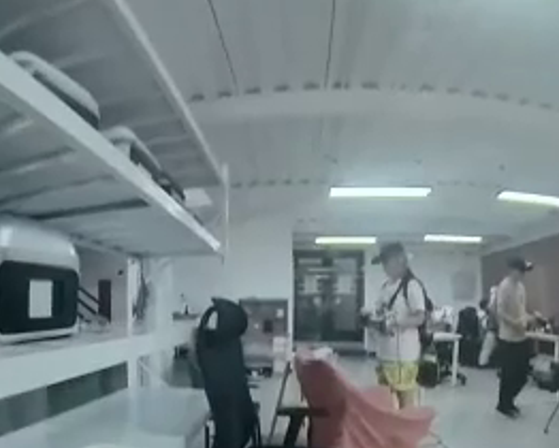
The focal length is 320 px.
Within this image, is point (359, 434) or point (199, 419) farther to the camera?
point (359, 434)

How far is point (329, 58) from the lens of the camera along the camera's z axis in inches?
95.86

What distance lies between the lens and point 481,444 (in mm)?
2139

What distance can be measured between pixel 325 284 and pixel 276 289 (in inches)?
32.82

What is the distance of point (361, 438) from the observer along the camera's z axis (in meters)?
1.389

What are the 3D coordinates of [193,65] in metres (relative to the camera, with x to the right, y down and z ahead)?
(-0.601, -1.224, 2.376)

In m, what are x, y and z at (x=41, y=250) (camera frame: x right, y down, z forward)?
(-0.489, 0.032, 0.560)

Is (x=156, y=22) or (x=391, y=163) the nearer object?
(x=156, y=22)

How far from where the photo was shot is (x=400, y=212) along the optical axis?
5664 millimetres

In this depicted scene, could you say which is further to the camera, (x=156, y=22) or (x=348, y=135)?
(x=348, y=135)

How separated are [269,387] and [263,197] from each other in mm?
2757

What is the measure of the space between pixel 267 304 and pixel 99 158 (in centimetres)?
493.2

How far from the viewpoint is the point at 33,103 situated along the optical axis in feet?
1.328

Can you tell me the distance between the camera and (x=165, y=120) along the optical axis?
1.259m

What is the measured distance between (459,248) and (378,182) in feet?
8.005

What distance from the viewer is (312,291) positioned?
539.7 centimetres

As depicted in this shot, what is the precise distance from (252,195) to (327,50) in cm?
276.4

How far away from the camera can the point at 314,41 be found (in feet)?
7.411

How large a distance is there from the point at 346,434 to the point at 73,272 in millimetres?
1464

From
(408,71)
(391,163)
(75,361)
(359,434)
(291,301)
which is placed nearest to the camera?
(75,361)

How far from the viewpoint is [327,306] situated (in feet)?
17.525

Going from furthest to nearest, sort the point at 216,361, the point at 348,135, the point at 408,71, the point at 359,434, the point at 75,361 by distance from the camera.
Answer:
1. the point at 348,135
2. the point at 408,71
3. the point at 359,434
4. the point at 216,361
5. the point at 75,361

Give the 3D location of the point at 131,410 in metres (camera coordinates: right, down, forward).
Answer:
(-0.671, 0.843, 1.199)
